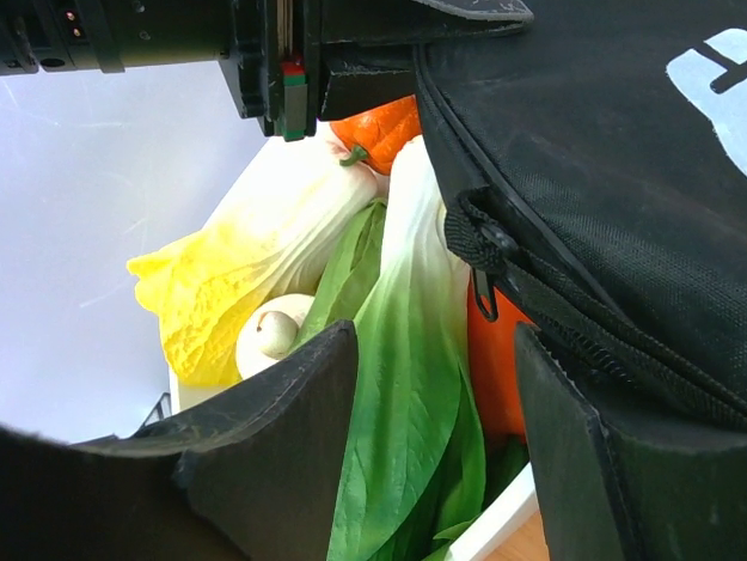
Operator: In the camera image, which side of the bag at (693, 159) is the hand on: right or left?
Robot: left
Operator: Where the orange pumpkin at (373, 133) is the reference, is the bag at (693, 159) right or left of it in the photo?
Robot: right
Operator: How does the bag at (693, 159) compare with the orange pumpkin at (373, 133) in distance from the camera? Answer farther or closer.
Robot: closer
